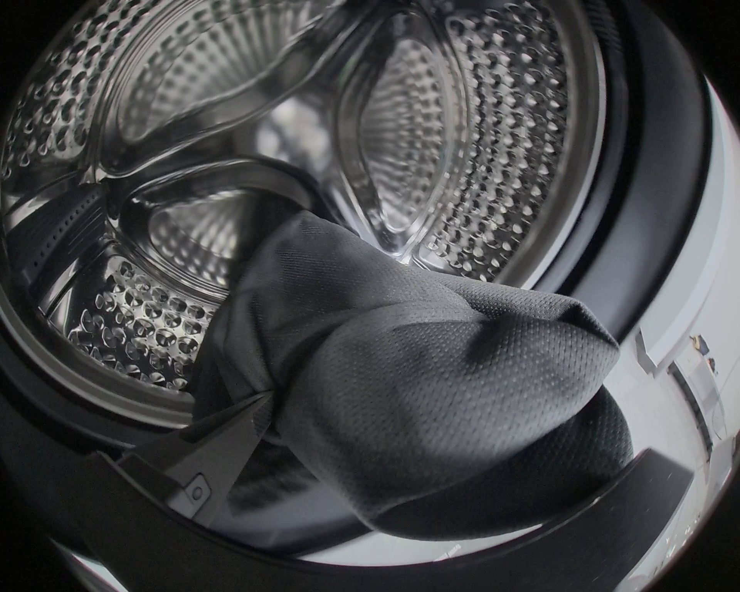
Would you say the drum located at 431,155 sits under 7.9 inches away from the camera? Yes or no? No
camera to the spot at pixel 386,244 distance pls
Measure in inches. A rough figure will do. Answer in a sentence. It's about 13 inches away.
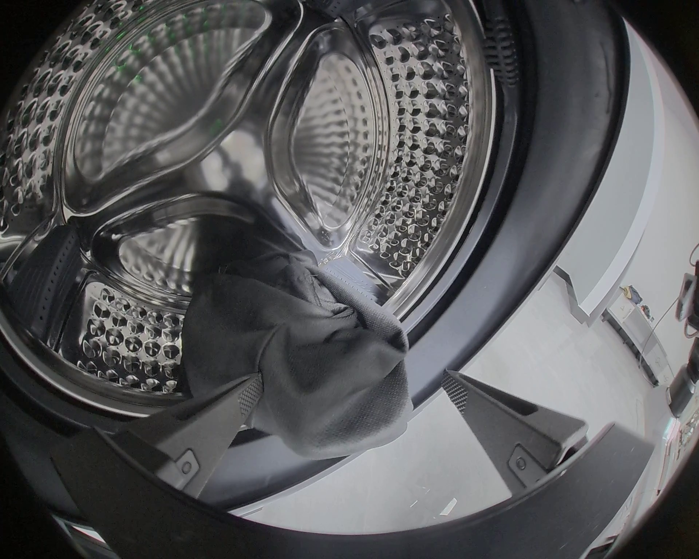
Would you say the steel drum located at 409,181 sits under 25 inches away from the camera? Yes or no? Yes
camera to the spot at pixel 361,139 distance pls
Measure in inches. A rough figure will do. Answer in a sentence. It's about 12 inches away.
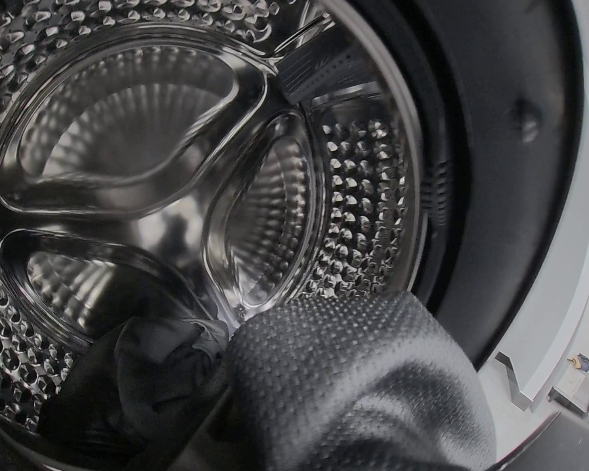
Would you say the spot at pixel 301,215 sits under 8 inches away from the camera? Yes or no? No
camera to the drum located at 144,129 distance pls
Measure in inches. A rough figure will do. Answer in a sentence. It's about 7 inches away.
